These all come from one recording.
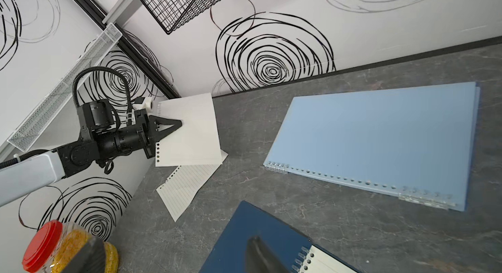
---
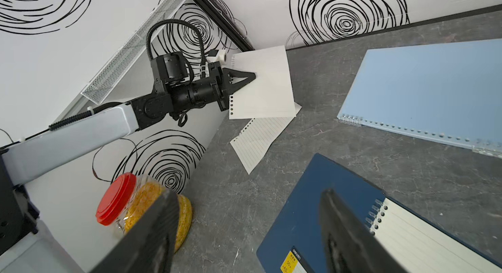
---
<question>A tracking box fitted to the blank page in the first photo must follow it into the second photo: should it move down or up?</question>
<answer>up</answer>
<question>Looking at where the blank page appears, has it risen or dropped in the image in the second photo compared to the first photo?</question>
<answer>risen</answer>
